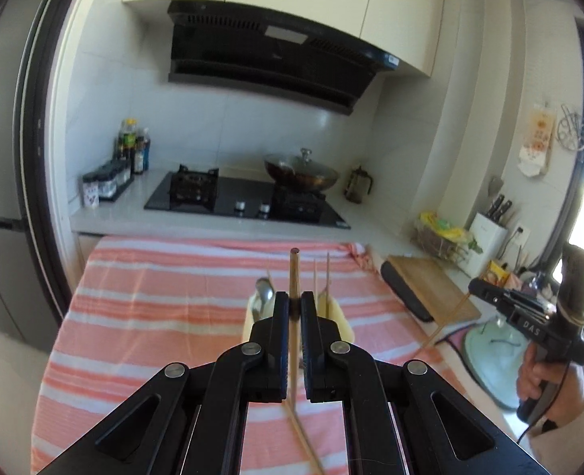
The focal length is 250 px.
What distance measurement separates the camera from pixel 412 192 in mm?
950

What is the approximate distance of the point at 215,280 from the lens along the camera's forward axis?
582 mm

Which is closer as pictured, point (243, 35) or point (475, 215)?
point (243, 35)

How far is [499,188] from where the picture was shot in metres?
0.796

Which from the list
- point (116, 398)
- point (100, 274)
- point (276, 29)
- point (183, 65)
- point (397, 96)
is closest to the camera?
point (116, 398)

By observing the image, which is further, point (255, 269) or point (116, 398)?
point (255, 269)

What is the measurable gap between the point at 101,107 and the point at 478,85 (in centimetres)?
153.2

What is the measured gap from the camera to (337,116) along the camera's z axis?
3.846 ft

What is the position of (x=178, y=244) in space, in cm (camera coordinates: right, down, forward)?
(-31.4, 1.9, 63.7)

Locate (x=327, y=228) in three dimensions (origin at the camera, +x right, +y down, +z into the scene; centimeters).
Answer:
(13.0, -3.4, 89.9)

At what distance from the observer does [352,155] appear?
4.262 feet

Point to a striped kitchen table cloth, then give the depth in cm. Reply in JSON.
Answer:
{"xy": [154, 291], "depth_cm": 48.9}

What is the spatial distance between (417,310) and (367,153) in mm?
940

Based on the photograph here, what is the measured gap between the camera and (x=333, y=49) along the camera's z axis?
754 millimetres

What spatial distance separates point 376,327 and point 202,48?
1133 mm

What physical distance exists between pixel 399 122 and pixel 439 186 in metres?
0.363

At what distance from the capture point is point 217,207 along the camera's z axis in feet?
2.695

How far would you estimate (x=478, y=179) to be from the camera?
79.1 centimetres
